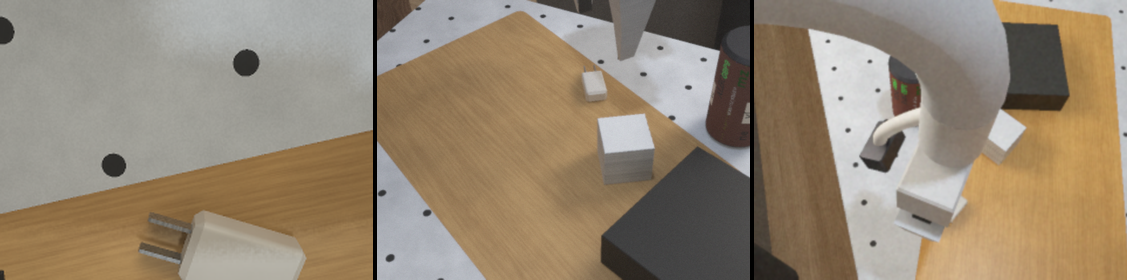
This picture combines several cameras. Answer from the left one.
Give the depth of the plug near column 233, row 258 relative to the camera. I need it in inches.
6.3 in.
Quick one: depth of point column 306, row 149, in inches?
Depth: 6.7 in.
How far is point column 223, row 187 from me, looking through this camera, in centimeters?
17.3 cm, roughly.
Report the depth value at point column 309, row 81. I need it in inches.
It's roughly 6.5 in from the lens.
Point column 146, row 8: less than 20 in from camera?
yes
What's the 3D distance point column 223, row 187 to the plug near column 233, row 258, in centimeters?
~2.7 cm
